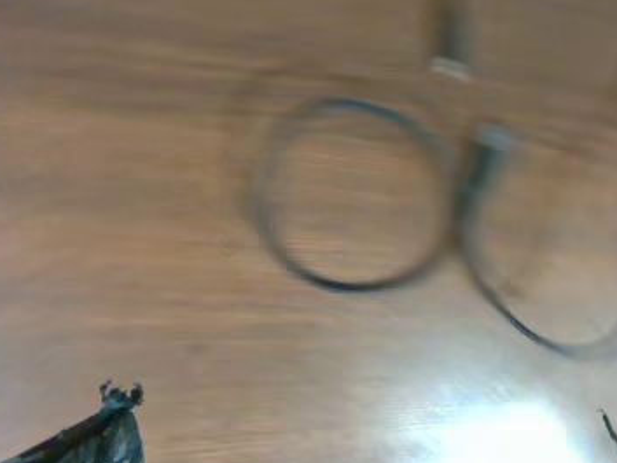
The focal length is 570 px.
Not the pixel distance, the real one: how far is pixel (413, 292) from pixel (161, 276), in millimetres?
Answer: 128 mm
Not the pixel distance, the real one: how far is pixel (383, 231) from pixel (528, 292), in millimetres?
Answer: 98 mm
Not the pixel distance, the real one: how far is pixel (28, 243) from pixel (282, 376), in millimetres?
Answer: 131 mm
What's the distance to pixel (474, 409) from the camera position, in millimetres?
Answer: 319 mm
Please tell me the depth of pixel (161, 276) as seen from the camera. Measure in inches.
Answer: 11.1 in
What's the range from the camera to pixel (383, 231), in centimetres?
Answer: 29.8 cm
